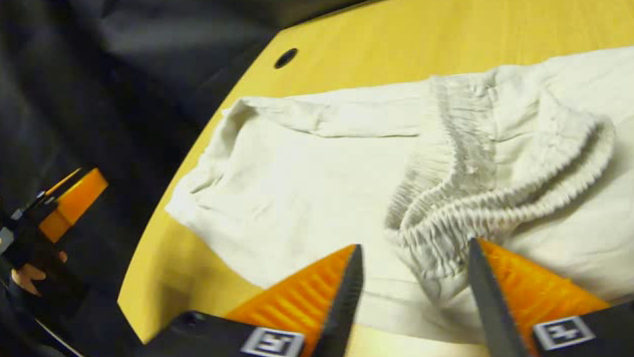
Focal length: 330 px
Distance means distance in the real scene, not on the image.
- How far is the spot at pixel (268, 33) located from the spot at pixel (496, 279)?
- Looks like 0.686 metres.
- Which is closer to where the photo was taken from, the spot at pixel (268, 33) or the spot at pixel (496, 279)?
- Going with the spot at pixel (496, 279).
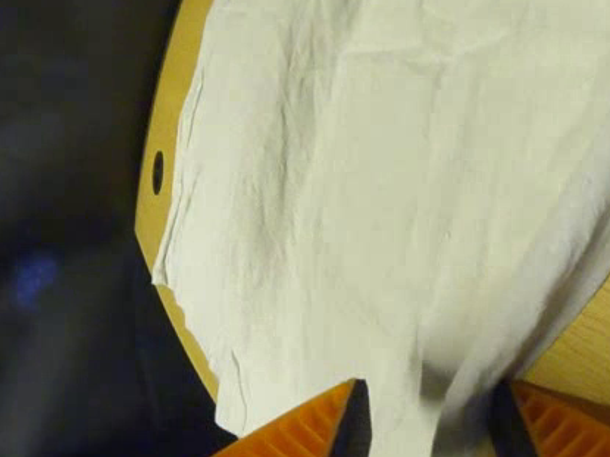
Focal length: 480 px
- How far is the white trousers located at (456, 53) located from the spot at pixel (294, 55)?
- Looks like 0.107 metres.
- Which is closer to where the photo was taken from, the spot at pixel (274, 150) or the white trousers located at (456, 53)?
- Going with the white trousers located at (456, 53).
